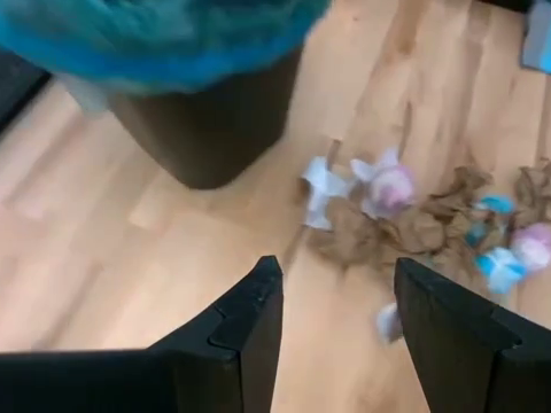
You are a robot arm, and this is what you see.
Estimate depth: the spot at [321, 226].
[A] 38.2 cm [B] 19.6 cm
A
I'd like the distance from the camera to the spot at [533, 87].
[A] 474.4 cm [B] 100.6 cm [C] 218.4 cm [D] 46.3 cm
D
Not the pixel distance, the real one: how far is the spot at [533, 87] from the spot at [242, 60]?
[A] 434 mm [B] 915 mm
A
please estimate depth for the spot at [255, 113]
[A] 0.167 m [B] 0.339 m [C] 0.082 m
B
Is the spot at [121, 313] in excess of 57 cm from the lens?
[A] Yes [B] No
B
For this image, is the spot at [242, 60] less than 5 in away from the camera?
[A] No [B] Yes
A
